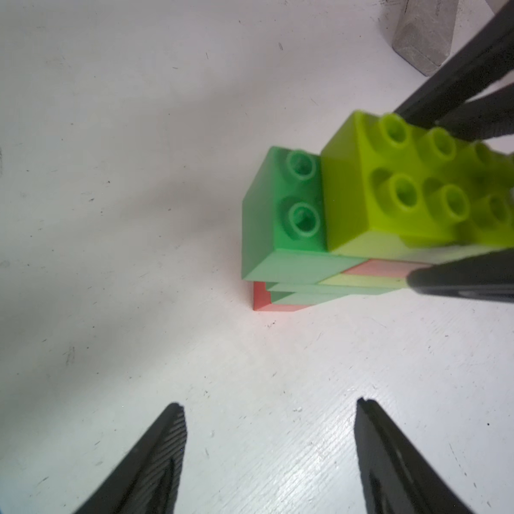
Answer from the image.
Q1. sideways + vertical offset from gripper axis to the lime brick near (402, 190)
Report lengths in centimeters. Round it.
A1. Right by 3 cm, then up by 7 cm

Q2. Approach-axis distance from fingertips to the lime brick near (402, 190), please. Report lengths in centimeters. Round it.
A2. 1 cm

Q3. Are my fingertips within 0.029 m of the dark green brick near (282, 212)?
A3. No

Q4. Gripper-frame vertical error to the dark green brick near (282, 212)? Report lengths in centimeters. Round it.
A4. Up by 6 cm

